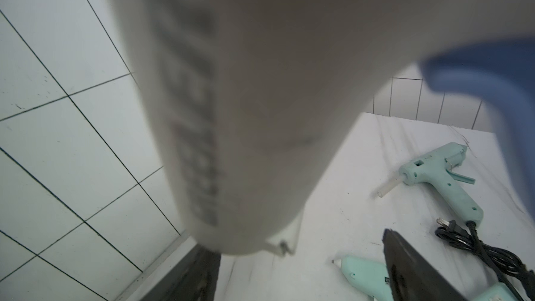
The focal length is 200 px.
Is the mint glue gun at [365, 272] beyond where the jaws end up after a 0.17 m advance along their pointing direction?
No.
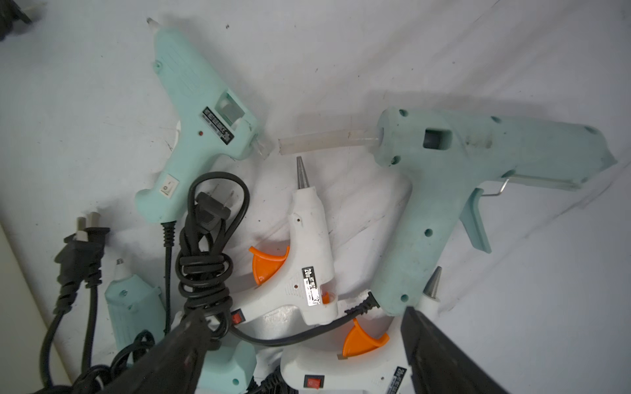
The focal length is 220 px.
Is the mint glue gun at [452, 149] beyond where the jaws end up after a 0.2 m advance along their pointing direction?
No.
